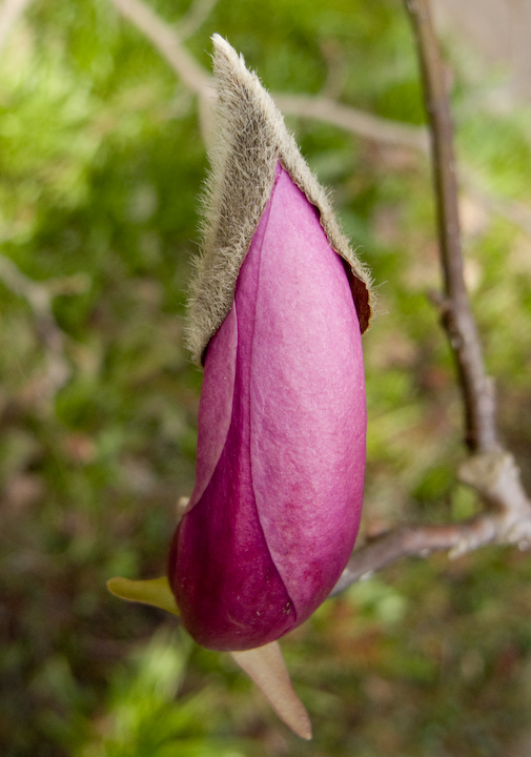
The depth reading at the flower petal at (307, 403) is 7.3 centimeters.
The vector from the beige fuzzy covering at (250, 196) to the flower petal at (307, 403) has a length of 2.3 centimeters.
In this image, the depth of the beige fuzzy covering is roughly 6.9 centimeters.
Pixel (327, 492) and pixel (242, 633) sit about 2.3 centimeters from each other.
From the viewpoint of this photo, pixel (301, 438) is 7.4 centimeters away.
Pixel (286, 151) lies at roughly 6.9 centimeters from the camera.
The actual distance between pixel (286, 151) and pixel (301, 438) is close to 3.1 centimeters.
